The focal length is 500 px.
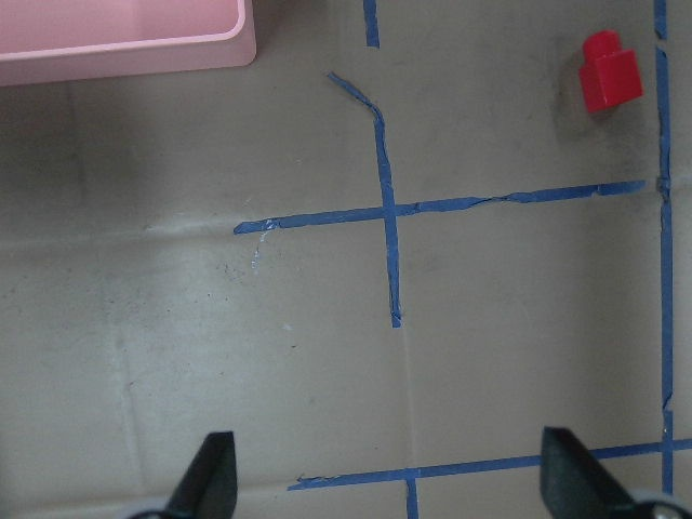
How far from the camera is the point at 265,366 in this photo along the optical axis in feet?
1.46

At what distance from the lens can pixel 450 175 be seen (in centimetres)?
42.6

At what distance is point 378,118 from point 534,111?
0.13 meters

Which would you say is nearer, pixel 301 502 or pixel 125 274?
pixel 125 274

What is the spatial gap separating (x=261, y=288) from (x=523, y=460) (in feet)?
0.94

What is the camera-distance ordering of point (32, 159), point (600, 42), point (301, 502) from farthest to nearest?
point (301, 502) > point (32, 159) > point (600, 42)

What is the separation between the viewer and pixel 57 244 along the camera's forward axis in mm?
428

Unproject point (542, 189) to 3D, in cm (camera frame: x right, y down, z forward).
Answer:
(16.5, -6.0, 42.9)

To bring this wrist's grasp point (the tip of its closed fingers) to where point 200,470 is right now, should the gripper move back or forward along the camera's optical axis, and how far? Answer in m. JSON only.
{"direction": "back", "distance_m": 0.038}

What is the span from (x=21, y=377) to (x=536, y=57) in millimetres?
522

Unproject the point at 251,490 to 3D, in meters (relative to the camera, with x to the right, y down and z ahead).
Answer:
(-0.089, 0.212, 0.461)

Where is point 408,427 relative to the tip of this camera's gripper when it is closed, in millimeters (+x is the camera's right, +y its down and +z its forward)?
(42, 95, 295)

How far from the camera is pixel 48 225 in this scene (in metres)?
0.43

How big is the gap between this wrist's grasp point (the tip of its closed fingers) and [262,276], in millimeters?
291

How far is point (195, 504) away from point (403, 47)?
386mm

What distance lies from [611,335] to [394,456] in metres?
0.22

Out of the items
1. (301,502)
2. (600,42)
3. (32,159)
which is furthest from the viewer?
(301,502)

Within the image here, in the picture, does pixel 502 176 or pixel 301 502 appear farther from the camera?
pixel 301 502

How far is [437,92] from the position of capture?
0.42m

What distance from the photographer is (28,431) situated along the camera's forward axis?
45.0 cm

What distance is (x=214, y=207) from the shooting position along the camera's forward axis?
0.43m

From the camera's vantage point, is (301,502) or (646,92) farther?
(301,502)

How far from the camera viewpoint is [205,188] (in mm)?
424

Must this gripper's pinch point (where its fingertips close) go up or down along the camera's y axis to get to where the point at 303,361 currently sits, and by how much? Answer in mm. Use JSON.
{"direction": "down", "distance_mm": 33}

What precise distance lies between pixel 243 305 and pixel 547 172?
284 mm

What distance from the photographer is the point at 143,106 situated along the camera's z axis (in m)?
0.41

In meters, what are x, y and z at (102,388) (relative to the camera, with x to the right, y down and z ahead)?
(-0.218, 0.115, 0.446)
